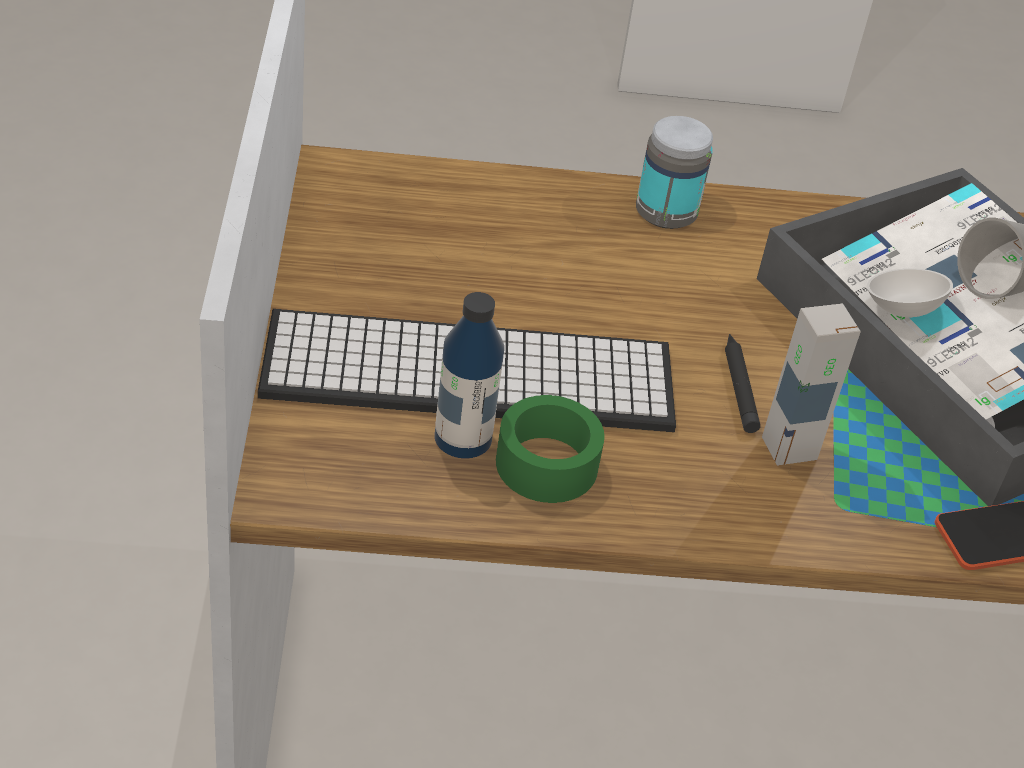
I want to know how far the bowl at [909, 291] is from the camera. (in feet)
5.9
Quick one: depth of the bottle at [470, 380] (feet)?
5.1
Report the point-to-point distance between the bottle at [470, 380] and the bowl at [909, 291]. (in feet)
1.8
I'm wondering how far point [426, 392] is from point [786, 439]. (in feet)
1.2
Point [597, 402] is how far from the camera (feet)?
5.5
